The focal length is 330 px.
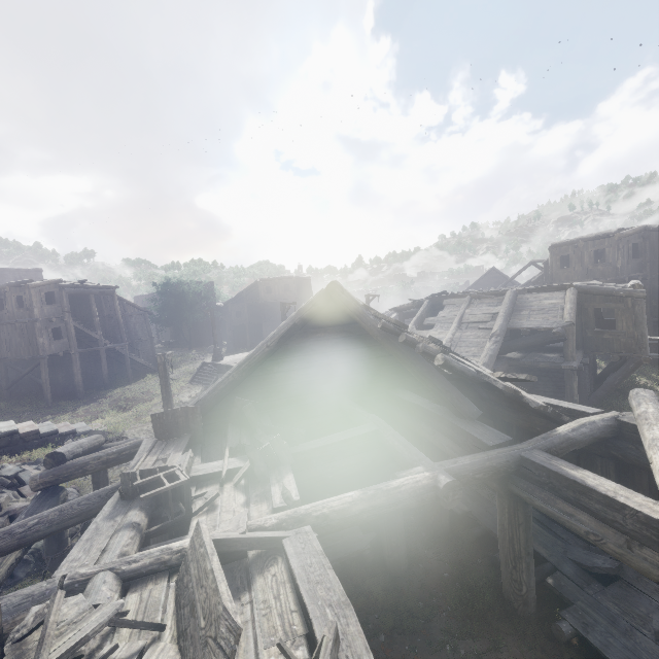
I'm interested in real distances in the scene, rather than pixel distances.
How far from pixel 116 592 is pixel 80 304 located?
34.1 m

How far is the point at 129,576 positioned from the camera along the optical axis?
12.0ft

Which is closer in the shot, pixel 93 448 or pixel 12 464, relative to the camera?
pixel 93 448

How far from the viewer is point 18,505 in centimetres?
984

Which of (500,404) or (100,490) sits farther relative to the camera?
(500,404)

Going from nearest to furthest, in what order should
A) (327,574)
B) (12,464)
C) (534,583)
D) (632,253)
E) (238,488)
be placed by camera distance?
1. (327,574)
2. (238,488)
3. (534,583)
4. (12,464)
5. (632,253)

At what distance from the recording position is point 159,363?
1203 centimetres

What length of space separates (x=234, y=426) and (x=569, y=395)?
540 inches

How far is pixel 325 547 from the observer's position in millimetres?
7801

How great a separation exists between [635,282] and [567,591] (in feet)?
48.5

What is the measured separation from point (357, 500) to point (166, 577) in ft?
7.89

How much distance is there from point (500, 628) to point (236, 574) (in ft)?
17.8

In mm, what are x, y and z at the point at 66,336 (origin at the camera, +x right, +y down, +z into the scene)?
(-21508, 547, 26938)

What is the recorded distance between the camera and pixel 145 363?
33594mm

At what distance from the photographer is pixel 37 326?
81.9ft

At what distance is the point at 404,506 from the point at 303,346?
504 cm

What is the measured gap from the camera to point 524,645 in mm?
5719

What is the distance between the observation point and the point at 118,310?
3131 centimetres

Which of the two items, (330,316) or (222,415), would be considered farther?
(330,316)

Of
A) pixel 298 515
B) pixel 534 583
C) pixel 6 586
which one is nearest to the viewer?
pixel 298 515

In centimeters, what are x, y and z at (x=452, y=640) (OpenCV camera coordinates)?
(220, 557, 589)

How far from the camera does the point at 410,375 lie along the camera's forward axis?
32.5 feet

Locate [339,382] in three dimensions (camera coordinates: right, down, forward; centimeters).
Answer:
(28, 149, 927)
